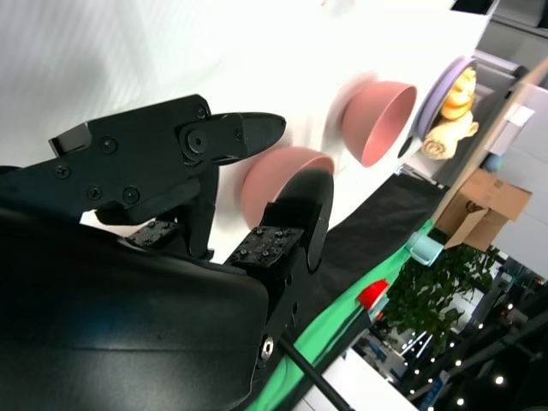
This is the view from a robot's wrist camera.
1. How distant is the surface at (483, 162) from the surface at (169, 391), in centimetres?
211.0
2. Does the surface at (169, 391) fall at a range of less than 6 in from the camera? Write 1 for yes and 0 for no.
1
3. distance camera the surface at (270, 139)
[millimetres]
115
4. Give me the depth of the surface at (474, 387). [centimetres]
496.9
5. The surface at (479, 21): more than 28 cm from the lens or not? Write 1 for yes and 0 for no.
1
